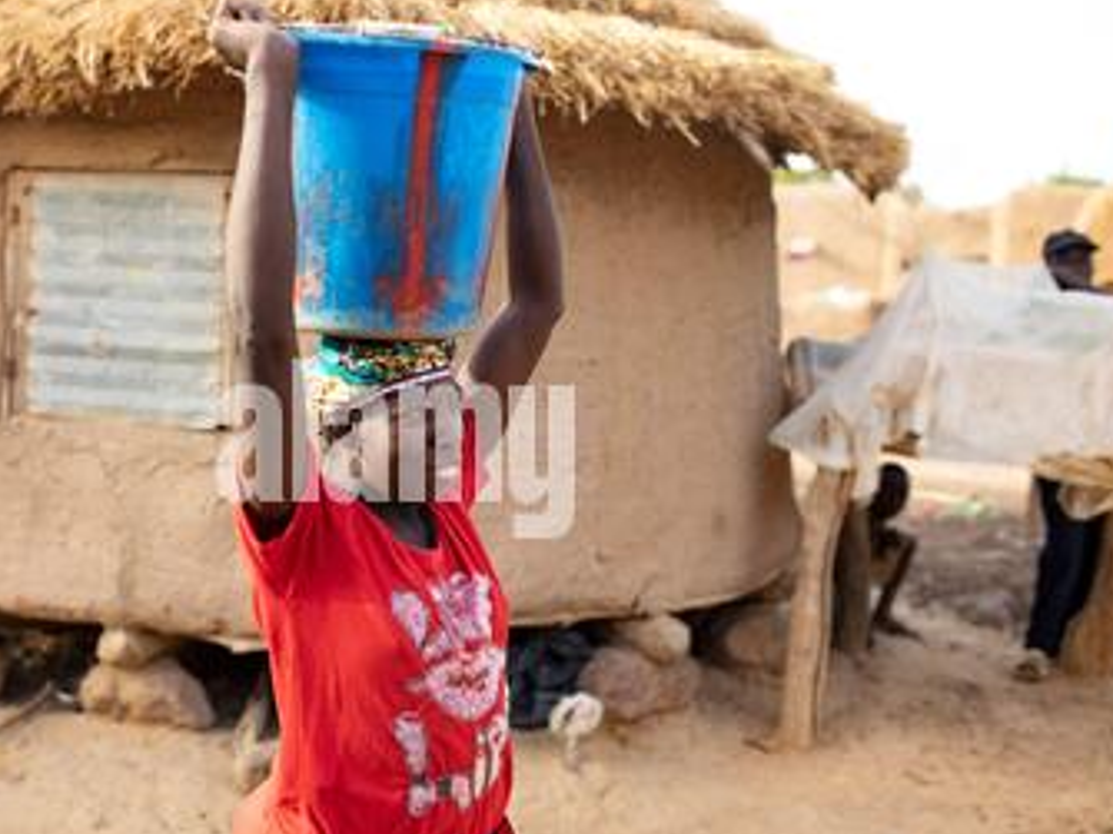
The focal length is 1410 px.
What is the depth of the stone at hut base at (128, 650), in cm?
503.5
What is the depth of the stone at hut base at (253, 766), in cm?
464.5
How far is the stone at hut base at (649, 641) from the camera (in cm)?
532.0
